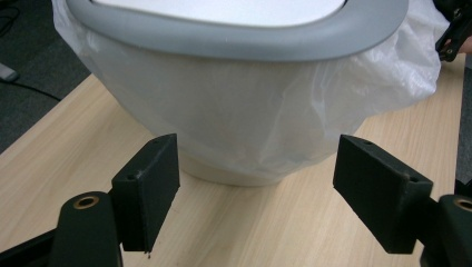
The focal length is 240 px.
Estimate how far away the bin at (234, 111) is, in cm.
14.9
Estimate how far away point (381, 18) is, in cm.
12.7
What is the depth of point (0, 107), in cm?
124.4
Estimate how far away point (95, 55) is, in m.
0.133
